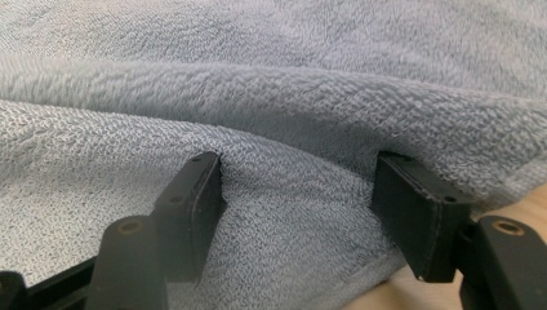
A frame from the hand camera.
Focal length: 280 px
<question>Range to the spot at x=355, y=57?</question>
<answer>Depth: 13.2 cm.</answer>
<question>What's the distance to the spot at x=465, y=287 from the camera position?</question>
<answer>That's 6.7 cm.</answer>
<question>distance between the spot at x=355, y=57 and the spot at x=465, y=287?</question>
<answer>Estimated: 10.1 cm.</answer>
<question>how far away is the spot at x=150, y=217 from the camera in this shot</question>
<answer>Somewhere near 6.7 cm.</answer>
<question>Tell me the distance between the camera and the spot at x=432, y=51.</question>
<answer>12.9 cm, roughly.</answer>
